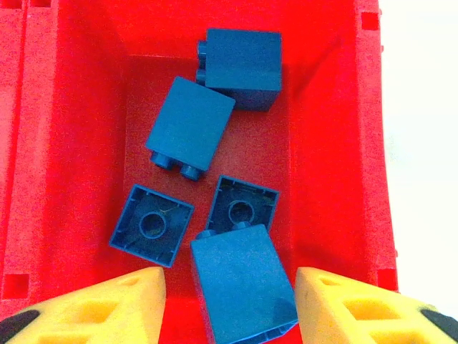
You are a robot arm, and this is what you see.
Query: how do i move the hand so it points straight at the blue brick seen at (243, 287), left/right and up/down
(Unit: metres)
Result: 0.005 metres right / 0.009 metres down
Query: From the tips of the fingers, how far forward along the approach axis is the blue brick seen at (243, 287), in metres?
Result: 0.006 metres
